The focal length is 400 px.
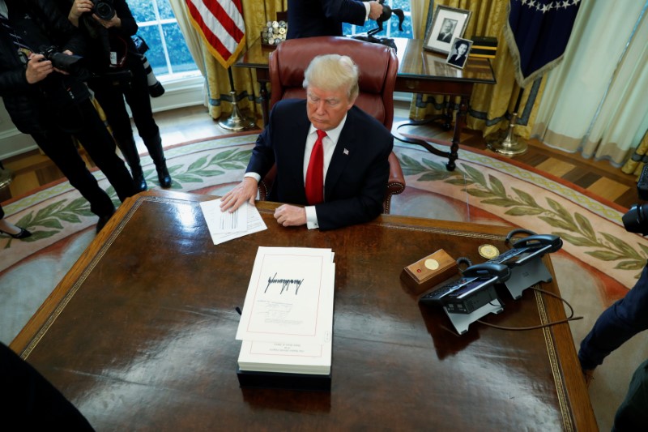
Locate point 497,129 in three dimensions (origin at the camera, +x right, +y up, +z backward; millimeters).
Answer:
(1553, 774, -3576)

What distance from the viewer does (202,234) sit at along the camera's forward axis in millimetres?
1453

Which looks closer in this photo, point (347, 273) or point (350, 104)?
point (347, 273)

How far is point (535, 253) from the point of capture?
1.22 m

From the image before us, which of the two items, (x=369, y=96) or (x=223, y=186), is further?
(x=223, y=186)

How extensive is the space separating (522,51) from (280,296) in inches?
110

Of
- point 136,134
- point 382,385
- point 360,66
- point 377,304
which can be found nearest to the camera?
point 382,385

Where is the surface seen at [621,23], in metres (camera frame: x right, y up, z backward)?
(2.07, 1.34, -2.78)

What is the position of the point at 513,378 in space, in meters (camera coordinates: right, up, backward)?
(0.49, -0.42, -1.04)

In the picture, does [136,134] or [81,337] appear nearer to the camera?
[81,337]

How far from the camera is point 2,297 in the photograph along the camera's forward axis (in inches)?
85.0

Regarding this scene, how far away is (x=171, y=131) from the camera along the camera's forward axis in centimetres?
367

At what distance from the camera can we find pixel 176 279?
1285 millimetres

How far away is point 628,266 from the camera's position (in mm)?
2318

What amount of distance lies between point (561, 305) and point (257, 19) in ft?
10.3

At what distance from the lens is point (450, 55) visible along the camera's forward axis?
8.80 feet

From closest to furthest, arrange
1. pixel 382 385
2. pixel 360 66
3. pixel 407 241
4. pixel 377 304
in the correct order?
pixel 382 385 → pixel 377 304 → pixel 407 241 → pixel 360 66

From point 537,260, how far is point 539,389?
0.42 meters

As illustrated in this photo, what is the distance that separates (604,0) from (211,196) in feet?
9.91

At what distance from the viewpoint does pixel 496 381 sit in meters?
1.03

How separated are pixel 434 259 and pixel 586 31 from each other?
2.73m

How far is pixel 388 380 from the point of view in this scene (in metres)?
1.02

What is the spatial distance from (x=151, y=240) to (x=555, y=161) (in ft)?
10.2
